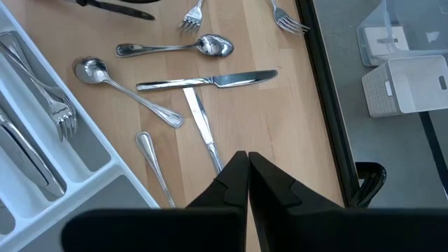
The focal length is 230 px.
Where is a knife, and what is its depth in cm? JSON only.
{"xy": [241, 79], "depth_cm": 36.5}
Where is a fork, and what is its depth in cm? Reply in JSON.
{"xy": [192, 22], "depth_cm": 36.7}
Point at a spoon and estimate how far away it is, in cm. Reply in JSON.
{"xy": [89, 66], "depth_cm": 32.5}
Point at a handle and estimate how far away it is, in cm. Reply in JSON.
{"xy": [143, 140], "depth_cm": 32.4}
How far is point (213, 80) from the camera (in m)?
0.357
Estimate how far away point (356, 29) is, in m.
1.456
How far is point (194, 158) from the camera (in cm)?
33.4
